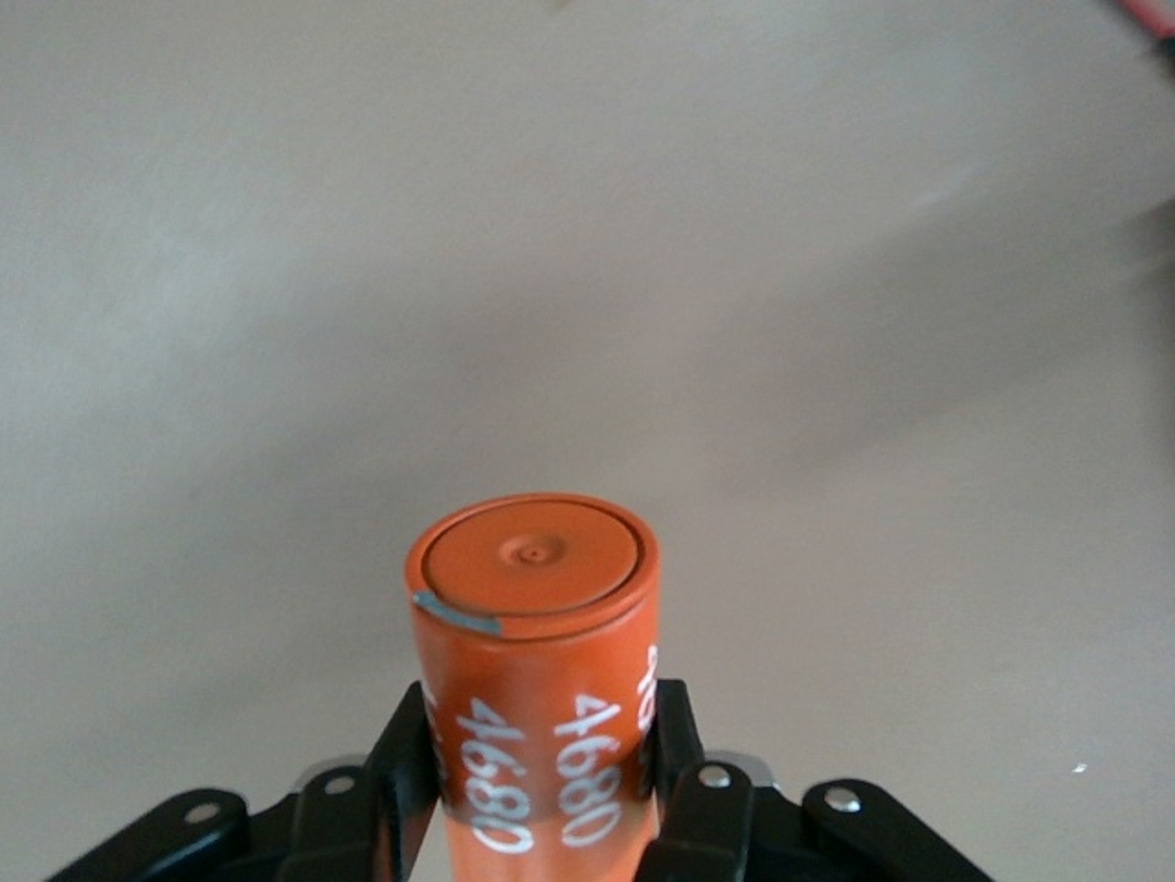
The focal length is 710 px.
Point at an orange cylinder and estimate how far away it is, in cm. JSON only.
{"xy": [533, 588], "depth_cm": 11.6}
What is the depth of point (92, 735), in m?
0.354
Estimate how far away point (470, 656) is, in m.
0.111
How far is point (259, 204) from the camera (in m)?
0.255
